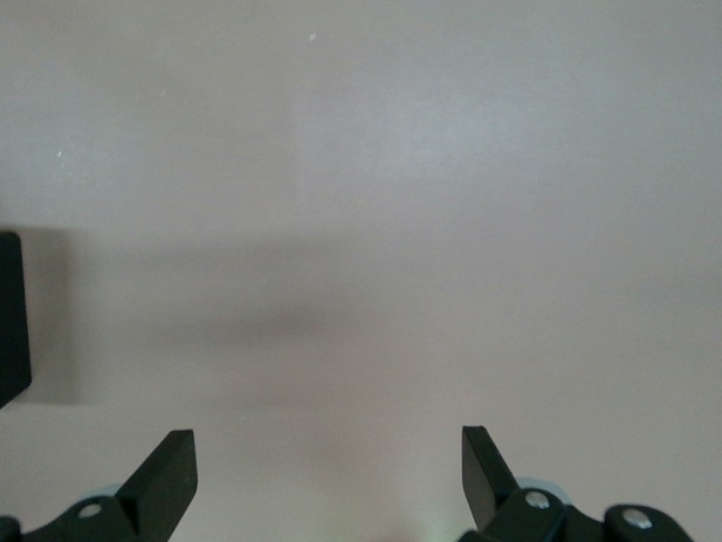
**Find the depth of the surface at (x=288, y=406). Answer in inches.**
Its depth is about 25.3 in.

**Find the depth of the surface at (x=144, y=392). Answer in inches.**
Its depth is about 25.3 in.

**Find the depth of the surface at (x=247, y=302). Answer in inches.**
Its depth is about 24.2 in.

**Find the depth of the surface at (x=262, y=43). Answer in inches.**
Its depth is about 21.6 in.

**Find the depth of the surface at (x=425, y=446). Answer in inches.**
Its depth is about 25.7 in.

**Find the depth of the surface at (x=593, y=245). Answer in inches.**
Its depth is about 23.3 in.

